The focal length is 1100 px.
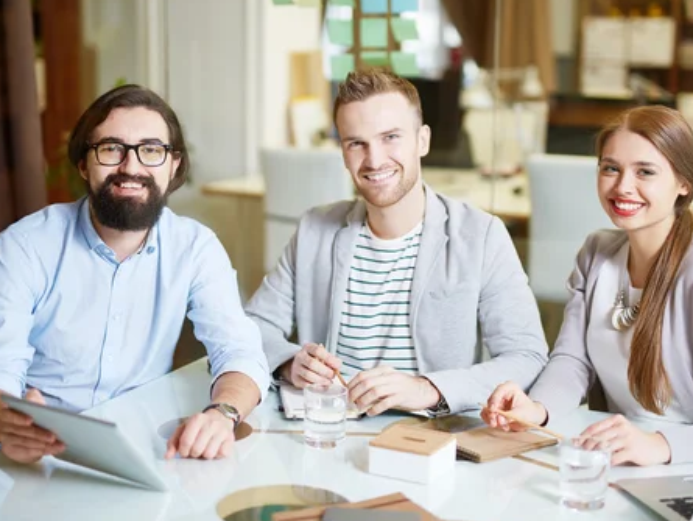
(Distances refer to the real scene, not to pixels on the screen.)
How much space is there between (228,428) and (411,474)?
1.08 feet

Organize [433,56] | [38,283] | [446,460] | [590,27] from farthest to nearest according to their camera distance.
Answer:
[590,27], [433,56], [38,283], [446,460]

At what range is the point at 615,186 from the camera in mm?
2058

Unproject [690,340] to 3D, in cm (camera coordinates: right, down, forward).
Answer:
(64, 15, 202)

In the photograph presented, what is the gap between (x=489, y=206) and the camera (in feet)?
13.6

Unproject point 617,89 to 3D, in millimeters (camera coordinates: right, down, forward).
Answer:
(1758, -1106, 7078)

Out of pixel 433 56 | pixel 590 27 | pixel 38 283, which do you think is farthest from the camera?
pixel 590 27

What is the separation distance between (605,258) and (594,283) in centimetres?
6

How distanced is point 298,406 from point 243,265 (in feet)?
8.62

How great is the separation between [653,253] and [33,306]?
3.91ft

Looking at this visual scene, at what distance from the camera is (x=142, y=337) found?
86.6 inches

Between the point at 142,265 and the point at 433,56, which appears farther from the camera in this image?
the point at 433,56

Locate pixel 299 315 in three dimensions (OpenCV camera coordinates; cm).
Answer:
(-10, 12, 243)

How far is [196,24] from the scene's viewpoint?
463cm

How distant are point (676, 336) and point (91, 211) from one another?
3.75ft

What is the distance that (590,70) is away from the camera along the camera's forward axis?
7.13 metres

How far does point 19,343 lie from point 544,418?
959 millimetres

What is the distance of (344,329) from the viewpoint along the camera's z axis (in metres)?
2.38

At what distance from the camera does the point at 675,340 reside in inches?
79.8

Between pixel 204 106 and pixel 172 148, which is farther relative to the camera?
pixel 204 106

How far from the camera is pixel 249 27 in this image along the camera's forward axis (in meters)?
4.53

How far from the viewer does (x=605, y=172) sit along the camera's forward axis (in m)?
2.09

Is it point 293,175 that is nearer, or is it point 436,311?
point 436,311
